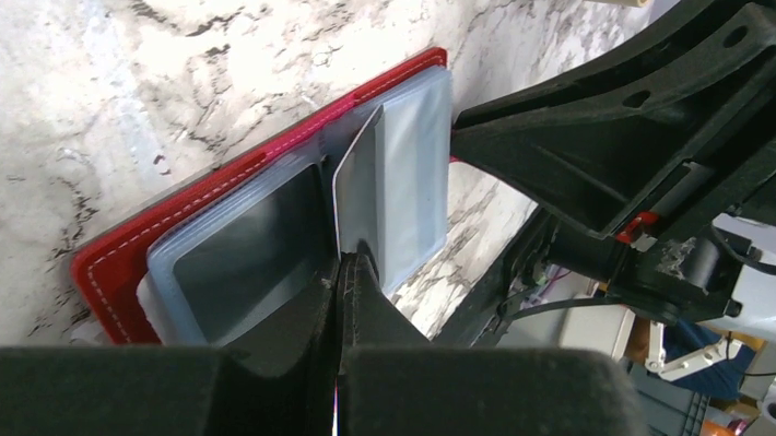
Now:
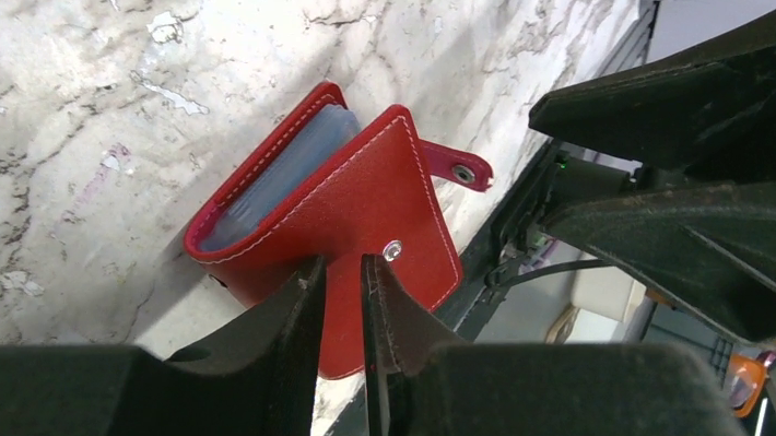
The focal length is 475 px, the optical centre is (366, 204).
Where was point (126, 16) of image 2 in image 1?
[302, 43]
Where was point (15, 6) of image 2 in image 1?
[246, 28]
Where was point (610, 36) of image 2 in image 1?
hidden
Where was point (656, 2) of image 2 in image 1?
hidden
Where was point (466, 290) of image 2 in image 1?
[478, 316]
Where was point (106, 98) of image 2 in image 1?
[278, 102]
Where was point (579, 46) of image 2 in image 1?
hidden
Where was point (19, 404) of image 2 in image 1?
on the gripper
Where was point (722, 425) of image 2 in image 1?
on the gripper
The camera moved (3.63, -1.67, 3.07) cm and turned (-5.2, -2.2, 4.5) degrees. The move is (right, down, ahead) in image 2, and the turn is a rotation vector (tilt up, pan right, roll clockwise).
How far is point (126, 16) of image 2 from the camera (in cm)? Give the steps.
Same point in image 1: (302, 43)
Lens distortion: small
Corrected for the turn = (302, 43) rotated by (5.2, 2.2, -4.5) degrees = (304, -1)
Parallax in x = 304 - 126 = 178 px
Pixels from centre = 304 - 366 = -62 px
Depth = (focal length * move right - pixels from centre * move ahead) / parallax = (475 * 3.63 - (-62) * 3.07) / 178 = (1724.25 - (-190.34)) / 178 = 1914.59 / 178 = 10.8 cm
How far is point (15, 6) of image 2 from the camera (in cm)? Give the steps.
Same point in image 1: (246, 28)
Lens distortion: small
Corrected for the turn = (246, 28) rotated by (5.2, 2.2, -4.5) degrees = (246, -11)
Parallax in x = 246 - 15 = 231 px
Pixels from centre = 246 - 366 = -120 px
Depth = (focal length * move right - pixels from centre * move ahead) / parallax = (475 * 3.63 - (-120) * 3.07) / 231 = (1724.25 - (-368.4)) / 231 = 2092.65 / 231 = 9.1 cm
